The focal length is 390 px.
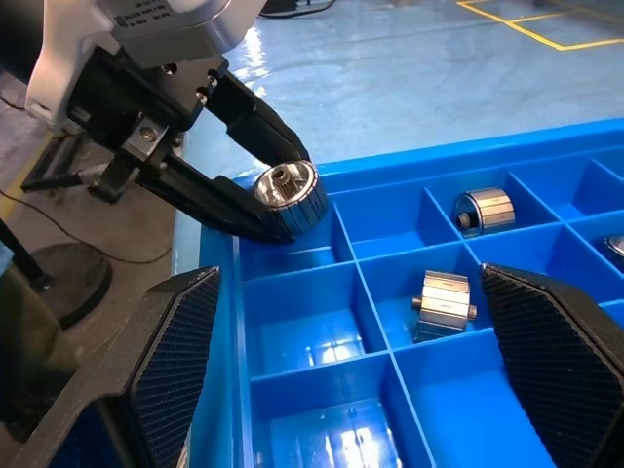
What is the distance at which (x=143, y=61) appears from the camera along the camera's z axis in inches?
5.26

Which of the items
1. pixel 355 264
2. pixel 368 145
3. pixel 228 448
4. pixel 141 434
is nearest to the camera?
pixel 141 434

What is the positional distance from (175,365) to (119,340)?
1.2 centimetres

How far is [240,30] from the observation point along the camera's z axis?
0.376 feet

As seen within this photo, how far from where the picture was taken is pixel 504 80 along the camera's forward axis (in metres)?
0.474

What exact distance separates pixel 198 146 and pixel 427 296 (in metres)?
0.308

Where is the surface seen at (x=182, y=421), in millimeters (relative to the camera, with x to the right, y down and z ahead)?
(-24, 38, 75)

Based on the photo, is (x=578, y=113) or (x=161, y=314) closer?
(x=161, y=314)

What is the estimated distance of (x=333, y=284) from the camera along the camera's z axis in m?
0.204

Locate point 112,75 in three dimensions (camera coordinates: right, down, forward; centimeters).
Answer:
(-7.4, -5.9, 14.9)

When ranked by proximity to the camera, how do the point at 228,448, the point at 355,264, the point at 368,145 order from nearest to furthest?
1. the point at 228,448
2. the point at 355,264
3. the point at 368,145

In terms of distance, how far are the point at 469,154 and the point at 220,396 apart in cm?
18.4

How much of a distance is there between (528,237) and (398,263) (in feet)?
0.233

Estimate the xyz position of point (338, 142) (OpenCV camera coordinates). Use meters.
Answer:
(0.035, -0.089, 0.395)

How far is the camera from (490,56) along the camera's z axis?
54.3 centimetres

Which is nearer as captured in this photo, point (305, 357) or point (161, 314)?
point (161, 314)

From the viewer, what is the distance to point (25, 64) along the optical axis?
13.9 cm

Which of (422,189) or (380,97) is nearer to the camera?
(422,189)

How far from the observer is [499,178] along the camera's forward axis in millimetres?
236

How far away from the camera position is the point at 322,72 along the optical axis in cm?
54.5

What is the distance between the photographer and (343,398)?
0.175 m

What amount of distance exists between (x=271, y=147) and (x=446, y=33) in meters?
0.562
